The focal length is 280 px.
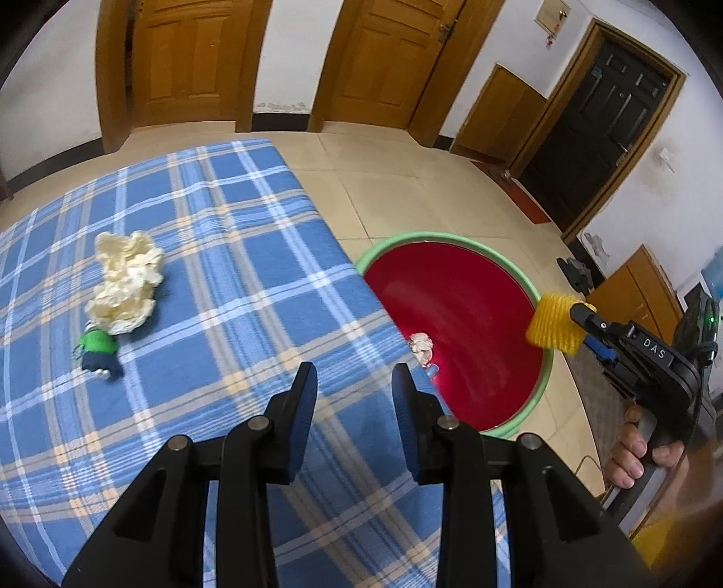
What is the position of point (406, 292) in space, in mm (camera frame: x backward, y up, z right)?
(-397, 10, 70)

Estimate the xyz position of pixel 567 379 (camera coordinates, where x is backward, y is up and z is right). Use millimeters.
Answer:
(-980, -374, 975)

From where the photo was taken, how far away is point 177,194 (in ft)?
0.721

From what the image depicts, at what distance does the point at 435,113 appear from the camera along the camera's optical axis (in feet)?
5.469

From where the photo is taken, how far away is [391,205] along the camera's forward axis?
1270 mm

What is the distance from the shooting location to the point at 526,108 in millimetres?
1607

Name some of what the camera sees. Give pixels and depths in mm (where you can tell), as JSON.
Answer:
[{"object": "crumpled paper ball", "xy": [421, 343], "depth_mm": 453}, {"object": "blue plaid tablecloth", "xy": [225, 226], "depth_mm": 214}, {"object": "net", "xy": [553, 324]}, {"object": "small green toy", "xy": [96, 344]}, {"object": "cream crumpled wrapper", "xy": [126, 281], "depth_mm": 124}]

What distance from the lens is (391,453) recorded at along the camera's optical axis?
0.150 metres

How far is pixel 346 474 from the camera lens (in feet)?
0.451

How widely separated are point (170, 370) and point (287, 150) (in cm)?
148.4

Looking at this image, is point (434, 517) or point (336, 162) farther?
point (336, 162)

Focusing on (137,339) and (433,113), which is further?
(433,113)

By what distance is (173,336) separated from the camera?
5.98 inches

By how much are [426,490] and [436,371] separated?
354mm

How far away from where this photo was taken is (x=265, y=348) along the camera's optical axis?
0.168 metres

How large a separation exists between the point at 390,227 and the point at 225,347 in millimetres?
1090

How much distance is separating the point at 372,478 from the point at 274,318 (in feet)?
0.395
